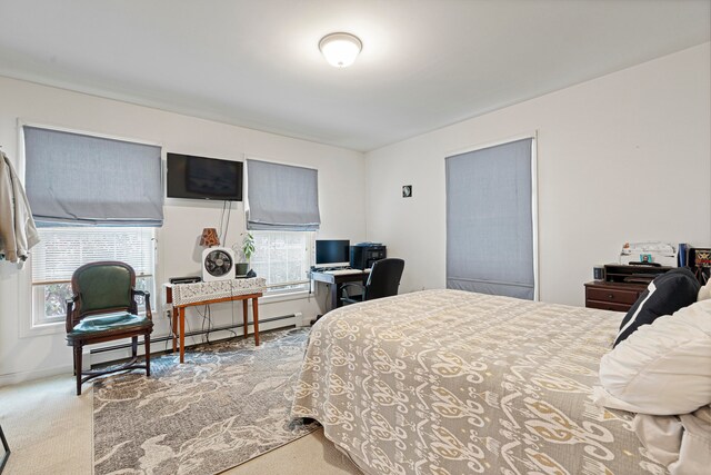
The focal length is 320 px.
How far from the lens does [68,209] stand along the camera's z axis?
2957 mm

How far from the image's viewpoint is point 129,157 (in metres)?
3.29

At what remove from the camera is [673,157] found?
251cm

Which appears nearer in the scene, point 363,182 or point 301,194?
point 301,194

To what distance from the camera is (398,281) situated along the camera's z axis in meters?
3.69

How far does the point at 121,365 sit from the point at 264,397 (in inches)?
66.1

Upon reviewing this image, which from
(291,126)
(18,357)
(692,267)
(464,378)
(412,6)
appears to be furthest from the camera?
(291,126)

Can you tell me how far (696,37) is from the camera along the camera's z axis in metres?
2.30

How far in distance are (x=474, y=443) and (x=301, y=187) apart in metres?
3.85

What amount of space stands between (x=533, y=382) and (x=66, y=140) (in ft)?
13.4

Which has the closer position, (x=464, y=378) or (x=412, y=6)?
(x=464, y=378)

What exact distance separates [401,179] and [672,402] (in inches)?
162

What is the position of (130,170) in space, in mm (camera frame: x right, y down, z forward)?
(-2328, -690, 3297)

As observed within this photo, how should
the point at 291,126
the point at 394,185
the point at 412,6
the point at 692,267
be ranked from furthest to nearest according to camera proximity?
the point at 394,185, the point at 291,126, the point at 692,267, the point at 412,6

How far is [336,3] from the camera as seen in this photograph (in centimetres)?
193

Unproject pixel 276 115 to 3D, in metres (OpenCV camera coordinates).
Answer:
(-0.92, -1.41, 3.69)

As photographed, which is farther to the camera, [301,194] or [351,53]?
[301,194]

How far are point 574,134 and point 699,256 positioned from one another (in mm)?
1385

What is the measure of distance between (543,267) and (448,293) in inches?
50.9

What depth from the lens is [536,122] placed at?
129 inches

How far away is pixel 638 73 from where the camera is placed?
8.72 ft

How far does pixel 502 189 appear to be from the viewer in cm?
355

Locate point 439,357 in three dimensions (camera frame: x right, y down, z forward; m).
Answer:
(0.35, 0.51, 1.35)
